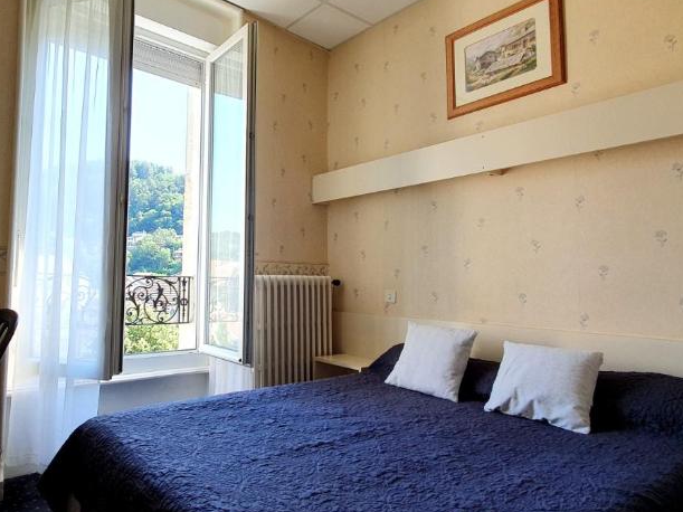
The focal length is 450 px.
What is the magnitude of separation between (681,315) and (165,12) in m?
3.22

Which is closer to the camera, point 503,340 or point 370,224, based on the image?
point 503,340

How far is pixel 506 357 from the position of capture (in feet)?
7.53

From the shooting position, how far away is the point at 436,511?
116 cm

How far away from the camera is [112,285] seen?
1976 millimetres

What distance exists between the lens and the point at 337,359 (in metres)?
3.14

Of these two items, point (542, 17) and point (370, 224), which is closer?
point (542, 17)

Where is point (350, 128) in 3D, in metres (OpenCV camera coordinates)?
(0.03, -0.96, 3.49)

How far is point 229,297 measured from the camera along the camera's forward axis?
265 centimetres

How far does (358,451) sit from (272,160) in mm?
2244

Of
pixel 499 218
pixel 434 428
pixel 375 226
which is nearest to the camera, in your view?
pixel 434 428

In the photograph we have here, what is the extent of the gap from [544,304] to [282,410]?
4.82 ft

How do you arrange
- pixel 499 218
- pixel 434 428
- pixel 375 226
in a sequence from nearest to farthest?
pixel 434 428 → pixel 499 218 → pixel 375 226

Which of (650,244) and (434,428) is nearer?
(434,428)

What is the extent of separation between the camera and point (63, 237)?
1.99 metres

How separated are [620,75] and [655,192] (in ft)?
1.89

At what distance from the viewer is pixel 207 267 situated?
9.11ft

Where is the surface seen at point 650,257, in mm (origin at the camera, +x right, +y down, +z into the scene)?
(1312, 10, 2278)

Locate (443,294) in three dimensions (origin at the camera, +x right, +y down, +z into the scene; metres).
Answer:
(0.58, 0.24, 2.90)

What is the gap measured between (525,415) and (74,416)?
2072mm

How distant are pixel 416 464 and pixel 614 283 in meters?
1.43

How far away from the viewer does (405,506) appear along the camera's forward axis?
3.84 ft

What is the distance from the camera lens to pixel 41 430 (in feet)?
6.38
